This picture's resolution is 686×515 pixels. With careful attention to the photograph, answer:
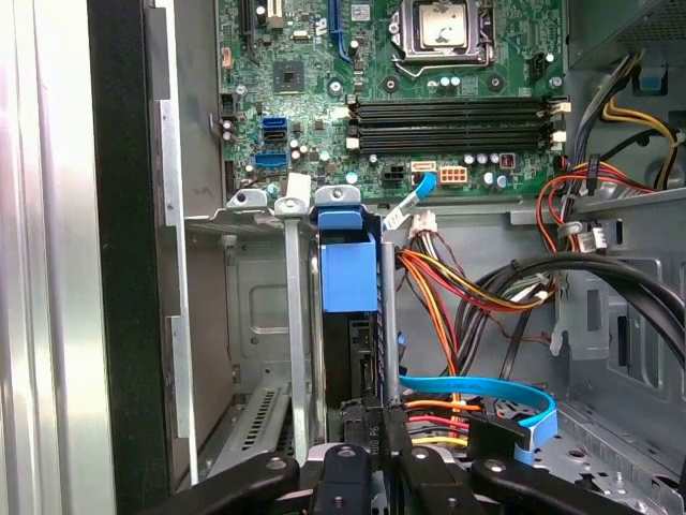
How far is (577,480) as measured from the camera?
0.207 m

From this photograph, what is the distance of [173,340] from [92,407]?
0.231 m

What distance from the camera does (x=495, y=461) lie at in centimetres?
10.8

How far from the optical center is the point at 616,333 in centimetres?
26.6

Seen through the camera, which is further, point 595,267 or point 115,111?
point 595,267

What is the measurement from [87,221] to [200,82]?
0.143 metres

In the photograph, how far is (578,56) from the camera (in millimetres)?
305

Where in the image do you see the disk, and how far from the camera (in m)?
(348,274), 0.164 m

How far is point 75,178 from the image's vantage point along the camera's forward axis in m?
0.317

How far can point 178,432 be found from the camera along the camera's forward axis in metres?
0.153

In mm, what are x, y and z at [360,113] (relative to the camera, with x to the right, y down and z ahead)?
(12, -104, 295)

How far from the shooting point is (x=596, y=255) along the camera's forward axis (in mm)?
237

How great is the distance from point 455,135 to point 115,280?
24.0 cm

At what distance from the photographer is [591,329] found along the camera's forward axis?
0.269 m

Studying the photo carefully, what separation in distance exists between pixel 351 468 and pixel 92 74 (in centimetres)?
14.9

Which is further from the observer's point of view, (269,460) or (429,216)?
(429,216)

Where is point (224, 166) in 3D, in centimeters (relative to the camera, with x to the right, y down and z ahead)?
(-8.4, -6.8, 30.0)

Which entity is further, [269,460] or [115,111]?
[115,111]
